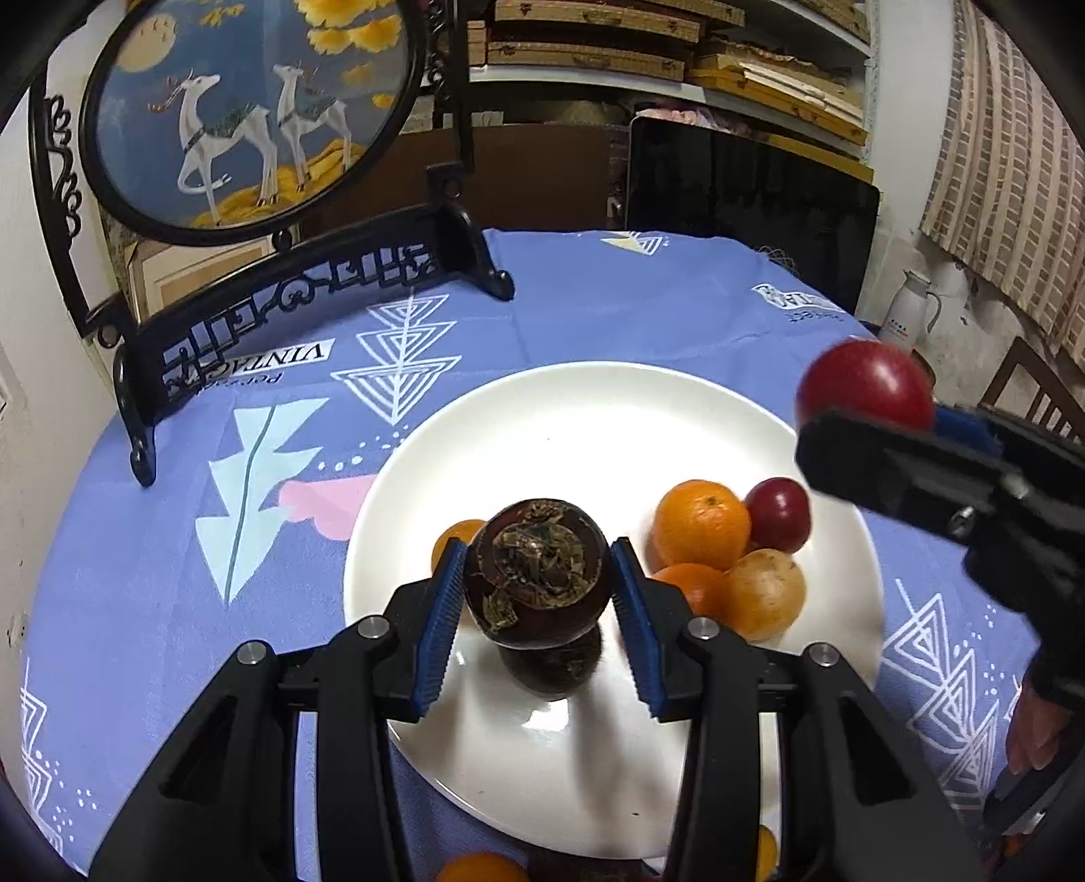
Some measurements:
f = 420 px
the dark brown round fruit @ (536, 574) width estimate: 39 mm
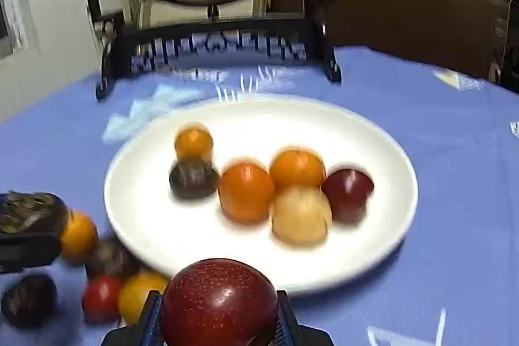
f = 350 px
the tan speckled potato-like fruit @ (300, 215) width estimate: 42 mm
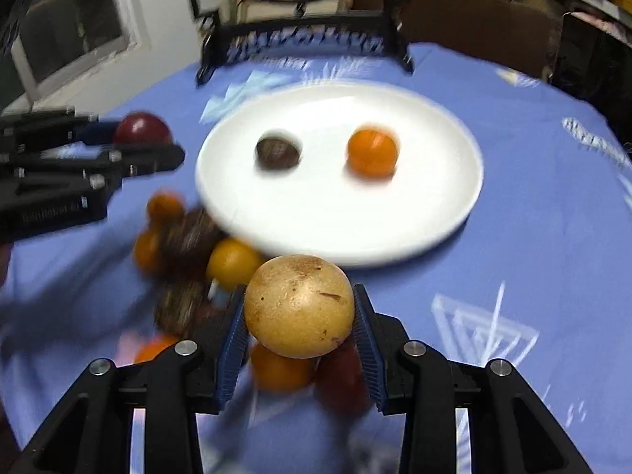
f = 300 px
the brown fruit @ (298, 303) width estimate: 39 mm
